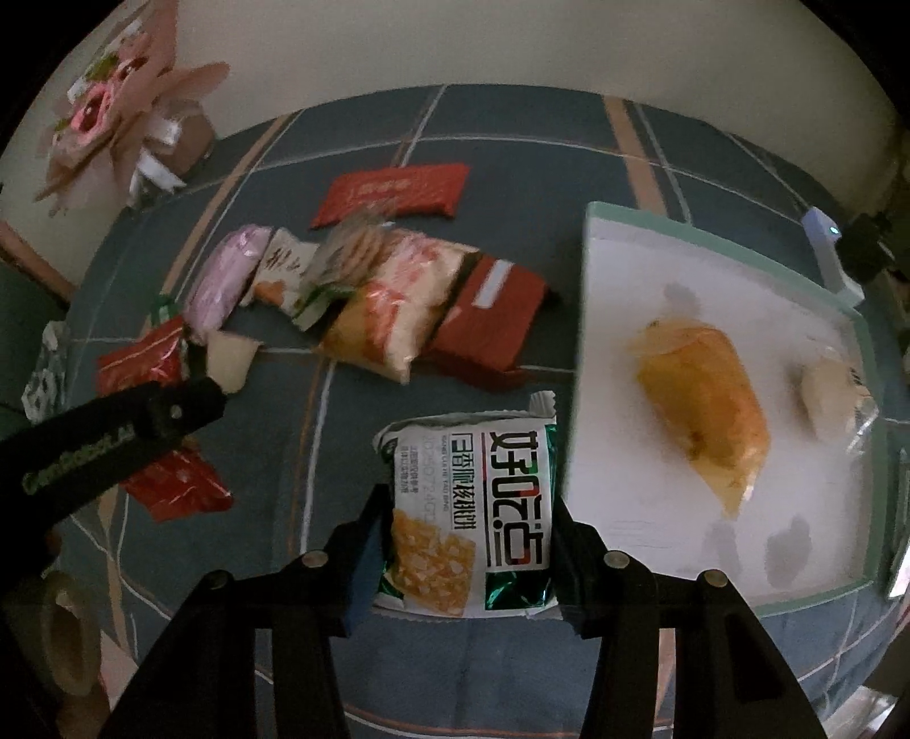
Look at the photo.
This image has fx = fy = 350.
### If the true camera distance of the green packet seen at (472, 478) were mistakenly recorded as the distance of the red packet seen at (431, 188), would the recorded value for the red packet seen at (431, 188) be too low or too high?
Too low

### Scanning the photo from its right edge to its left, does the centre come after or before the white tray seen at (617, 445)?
After

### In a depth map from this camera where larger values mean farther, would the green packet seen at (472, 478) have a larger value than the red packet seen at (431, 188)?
No

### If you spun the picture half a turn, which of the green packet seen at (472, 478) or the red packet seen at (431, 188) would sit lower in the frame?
The red packet

